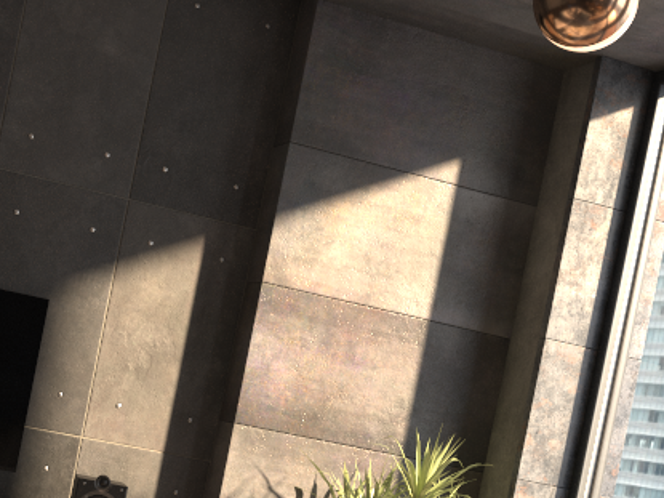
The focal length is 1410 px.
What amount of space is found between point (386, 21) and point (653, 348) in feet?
5.77

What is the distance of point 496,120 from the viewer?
21.1 feet

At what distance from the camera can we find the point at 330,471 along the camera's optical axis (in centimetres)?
604

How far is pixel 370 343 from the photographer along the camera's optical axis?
614 centimetres

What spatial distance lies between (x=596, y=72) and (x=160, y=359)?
2.18 m

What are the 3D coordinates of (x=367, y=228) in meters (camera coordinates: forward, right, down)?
(6.16, 0.15, -0.08)

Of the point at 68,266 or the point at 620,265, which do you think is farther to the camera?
the point at 620,265

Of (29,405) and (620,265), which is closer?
(29,405)

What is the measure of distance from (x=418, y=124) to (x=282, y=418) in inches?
55.0

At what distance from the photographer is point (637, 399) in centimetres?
592

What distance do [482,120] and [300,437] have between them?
5.25ft

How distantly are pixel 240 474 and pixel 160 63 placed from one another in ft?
5.77

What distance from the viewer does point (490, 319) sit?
6373 mm

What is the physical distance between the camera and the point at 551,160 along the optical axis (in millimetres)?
6476

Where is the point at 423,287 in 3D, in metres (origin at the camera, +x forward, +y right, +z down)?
(6.25, 0.39, 0.17)

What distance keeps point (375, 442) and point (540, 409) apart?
2.30ft

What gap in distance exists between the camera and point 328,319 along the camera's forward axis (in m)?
6.07

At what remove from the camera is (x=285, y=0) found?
627cm

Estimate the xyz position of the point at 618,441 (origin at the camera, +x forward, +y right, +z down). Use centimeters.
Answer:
(596, 117, 80)

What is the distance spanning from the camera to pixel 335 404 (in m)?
6.06
